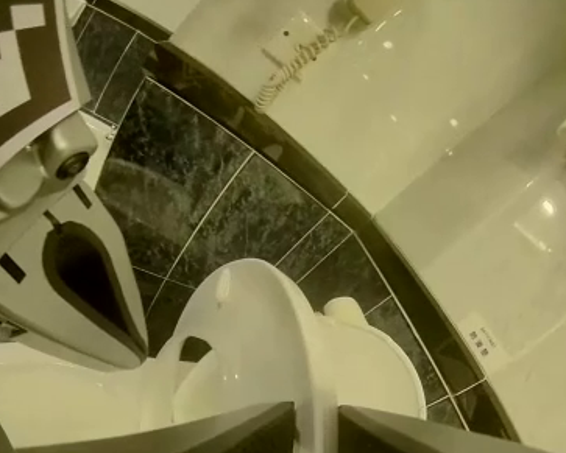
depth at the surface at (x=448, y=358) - 30cm
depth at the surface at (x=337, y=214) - 59cm
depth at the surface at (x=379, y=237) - 56cm
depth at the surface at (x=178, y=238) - 55cm
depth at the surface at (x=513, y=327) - 24cm
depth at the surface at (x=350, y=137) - 49cm
